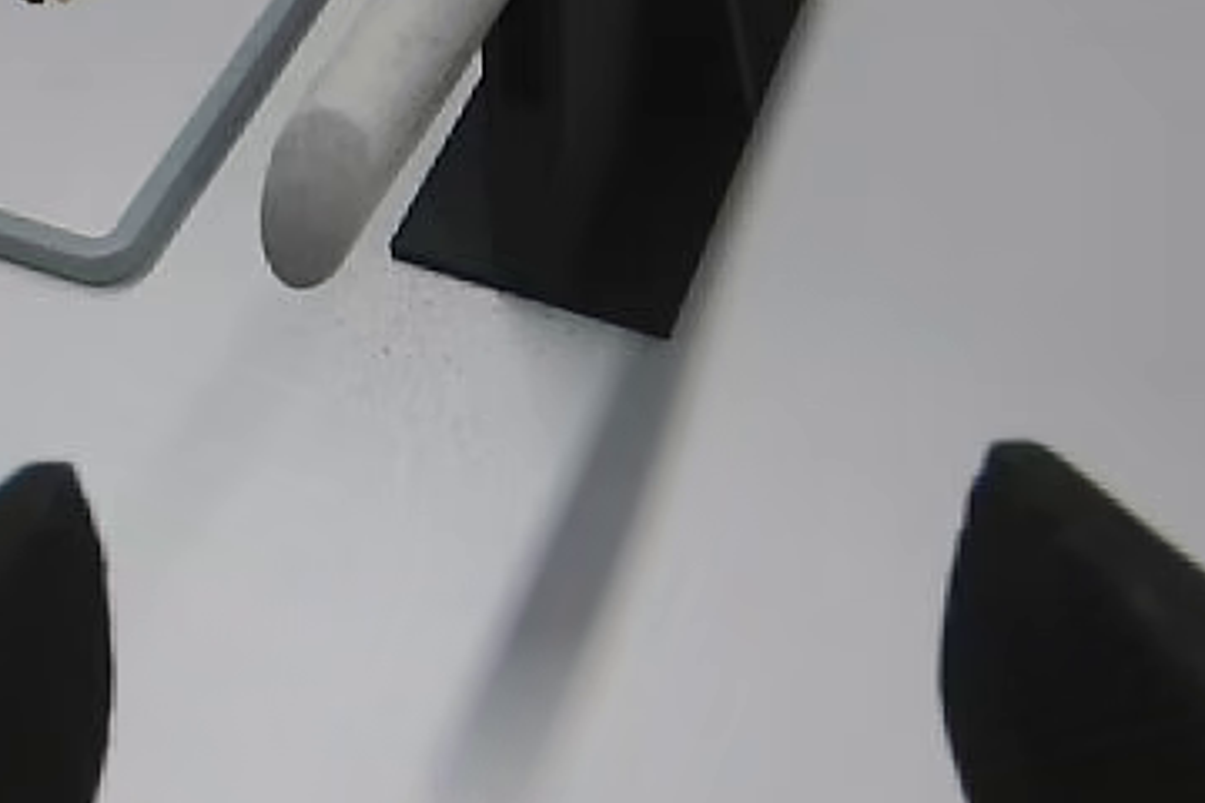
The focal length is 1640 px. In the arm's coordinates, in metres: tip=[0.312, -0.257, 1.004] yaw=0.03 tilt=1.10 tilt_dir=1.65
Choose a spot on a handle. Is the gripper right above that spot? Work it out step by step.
Handle: at (426, 55)
Going straight down, the gripper lands: below the image
Offset right in the image ≈ -0.024 m
Offset up in the image ≈ 0.141 m
Image right, in the arm's axes = (cos(yaw), sin(yaw)) = (cos(0.03), sin(0.03)) = (1.000, 0.030)
Image up, in the arm's axes = (-sin(yaw), cos(yaw)) = (-0.030, 1.000)
Move = offset right × image right + offset up × image up = -0.024 × (1.000, 0.030) + 0.141 × (-0.030, 1.000) = (-0.028, 0.140) m
Goal = tip + move = (0.312, -0.257) + (-0.028, 0.140) = (0.284, -0.117) m
Distance to move = √((-0.028)² + 0.140²) = 0.143 m
Lined up (within 0.02 m)? 0.143 ≥ 0.02, so no
